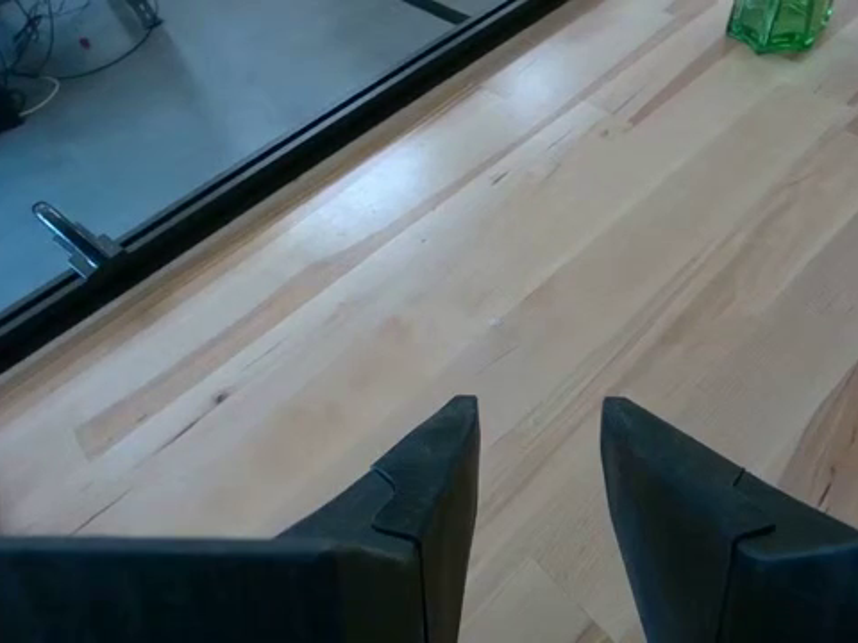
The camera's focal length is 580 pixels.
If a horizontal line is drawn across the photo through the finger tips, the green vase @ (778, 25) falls above it.
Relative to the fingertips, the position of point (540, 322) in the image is higher.
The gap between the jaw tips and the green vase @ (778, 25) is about 0.392 metres.
